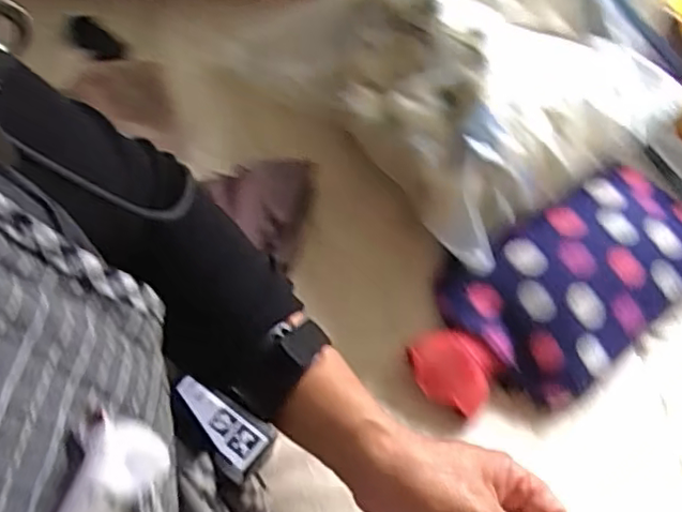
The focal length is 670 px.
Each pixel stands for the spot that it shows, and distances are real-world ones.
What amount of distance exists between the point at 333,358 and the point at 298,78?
400 millimetres

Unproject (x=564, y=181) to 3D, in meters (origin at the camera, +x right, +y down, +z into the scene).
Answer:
(0.196, -0.065, 0.573)

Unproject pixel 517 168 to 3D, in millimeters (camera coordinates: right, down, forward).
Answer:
(151, -75, 562)

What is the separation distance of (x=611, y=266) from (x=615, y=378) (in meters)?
0.099

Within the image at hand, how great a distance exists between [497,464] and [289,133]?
17.82 inches

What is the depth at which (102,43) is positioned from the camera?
0.858 m

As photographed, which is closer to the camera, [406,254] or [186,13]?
[406,254]

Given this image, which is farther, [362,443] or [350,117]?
[350,117]

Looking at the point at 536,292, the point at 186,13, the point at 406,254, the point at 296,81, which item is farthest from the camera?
the point at 186,13

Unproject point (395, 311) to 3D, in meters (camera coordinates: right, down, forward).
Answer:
(0.052, 0.052, 0.625)

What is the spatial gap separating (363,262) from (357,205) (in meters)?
0.060

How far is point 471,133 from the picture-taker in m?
0.573

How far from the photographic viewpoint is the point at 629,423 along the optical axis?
57.6 cm

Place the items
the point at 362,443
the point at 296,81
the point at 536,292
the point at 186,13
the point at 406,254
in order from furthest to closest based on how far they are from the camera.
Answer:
the point at 186,13, the point at 296,81, the point at 406,254, the point at 536,292, the point at 362,443

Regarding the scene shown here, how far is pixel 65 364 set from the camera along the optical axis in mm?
222

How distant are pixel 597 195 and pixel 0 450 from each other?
1.808 ft

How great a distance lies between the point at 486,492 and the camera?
0.381 m

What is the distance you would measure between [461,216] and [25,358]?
1.342 feet

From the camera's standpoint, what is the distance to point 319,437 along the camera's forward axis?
0.407 m

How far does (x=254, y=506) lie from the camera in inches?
18.07

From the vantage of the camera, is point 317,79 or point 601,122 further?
point 317,79

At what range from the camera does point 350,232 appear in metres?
0.668

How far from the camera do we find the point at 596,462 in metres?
0.562
